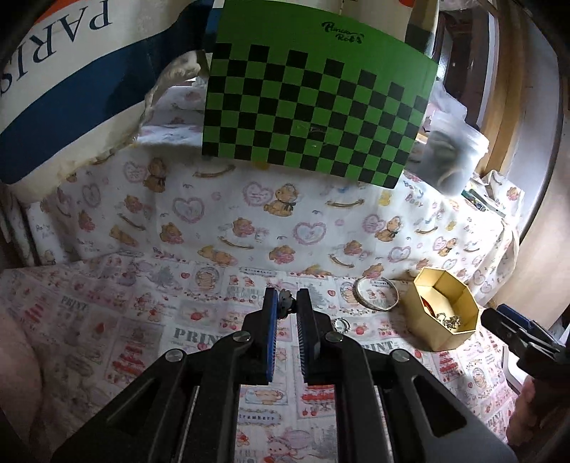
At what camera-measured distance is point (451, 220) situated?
0.232m

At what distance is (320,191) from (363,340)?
165 millimetres

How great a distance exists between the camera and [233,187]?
19.7 cm

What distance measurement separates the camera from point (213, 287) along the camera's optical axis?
22.5cm

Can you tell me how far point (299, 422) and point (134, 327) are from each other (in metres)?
0.172

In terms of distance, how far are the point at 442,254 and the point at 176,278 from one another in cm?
37.2

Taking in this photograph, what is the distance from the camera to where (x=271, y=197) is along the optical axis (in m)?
0.206

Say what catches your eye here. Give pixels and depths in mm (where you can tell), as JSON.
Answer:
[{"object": "striped bag", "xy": [53, 89]}, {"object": "silver bangle", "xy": [376, 294]}, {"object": "gold octagonal box", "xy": [444, 311], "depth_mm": 250}, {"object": "cloth-covered raised ledge", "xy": [249, 214], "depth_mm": 216}, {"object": "small round ring", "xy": [341, 325]}, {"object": "small dark flower-shaped jewel", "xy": [285, 302], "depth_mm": 119}]

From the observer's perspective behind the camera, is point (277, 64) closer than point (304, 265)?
Yes

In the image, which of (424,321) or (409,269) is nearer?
(424,321)

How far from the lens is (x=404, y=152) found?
0.521 feet

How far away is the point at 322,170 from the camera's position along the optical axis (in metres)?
0.171

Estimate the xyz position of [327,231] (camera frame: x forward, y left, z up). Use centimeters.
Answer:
(23.8, -4.9, 0.7)

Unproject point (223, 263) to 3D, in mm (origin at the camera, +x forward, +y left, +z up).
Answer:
(257, 72, -31)

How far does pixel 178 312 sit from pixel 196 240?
8.3 cm

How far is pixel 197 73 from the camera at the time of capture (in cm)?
11.4

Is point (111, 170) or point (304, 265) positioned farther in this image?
point (304, 265)

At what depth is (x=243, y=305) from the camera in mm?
214
